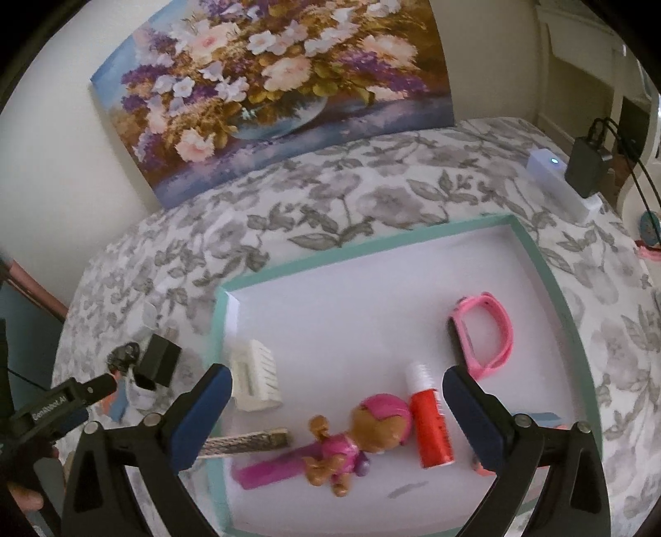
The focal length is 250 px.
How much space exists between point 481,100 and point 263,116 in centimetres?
41.2

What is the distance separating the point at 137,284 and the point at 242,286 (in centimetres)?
27.9

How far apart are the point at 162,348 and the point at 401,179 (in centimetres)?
33.8

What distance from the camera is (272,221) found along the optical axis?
11.96 inches

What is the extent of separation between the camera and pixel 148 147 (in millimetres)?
331

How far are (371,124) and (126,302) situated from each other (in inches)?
20.11

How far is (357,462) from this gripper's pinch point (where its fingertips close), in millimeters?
72

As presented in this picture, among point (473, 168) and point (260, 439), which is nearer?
point (260, 439)

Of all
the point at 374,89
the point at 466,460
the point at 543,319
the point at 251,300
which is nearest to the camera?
the point at 466,460

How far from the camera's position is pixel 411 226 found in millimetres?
243

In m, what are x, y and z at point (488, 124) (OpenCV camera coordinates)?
(0.271, -0.291, 0.313)

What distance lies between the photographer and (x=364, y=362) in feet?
0.615

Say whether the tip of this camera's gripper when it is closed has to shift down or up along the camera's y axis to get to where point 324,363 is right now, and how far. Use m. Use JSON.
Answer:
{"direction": "down", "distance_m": 0.021}

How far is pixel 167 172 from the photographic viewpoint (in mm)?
382

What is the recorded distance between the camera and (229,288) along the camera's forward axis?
23.7cm

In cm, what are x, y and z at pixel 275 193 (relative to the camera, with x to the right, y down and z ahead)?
(-8.4, -13.8, 33.7)

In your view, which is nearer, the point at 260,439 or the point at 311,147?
the point at 260,439

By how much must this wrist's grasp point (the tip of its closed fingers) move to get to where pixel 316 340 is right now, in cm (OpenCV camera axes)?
(-1.6, 0.4, 7.8)

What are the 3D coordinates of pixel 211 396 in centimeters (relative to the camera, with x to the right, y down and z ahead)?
(-4.7, 4.1, 8.3)

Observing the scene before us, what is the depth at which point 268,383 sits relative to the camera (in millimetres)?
179

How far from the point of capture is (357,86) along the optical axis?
0.290 m

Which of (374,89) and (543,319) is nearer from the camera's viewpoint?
(543,319)

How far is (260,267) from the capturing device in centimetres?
27.0

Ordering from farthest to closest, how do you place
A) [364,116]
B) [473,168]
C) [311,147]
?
[311,147] → [364,116] → [473,168]

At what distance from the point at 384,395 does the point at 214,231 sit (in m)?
0.319

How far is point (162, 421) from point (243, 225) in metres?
0.299

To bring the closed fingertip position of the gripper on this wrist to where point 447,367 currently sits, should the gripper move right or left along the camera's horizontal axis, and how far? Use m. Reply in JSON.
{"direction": "right", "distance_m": 0.082}
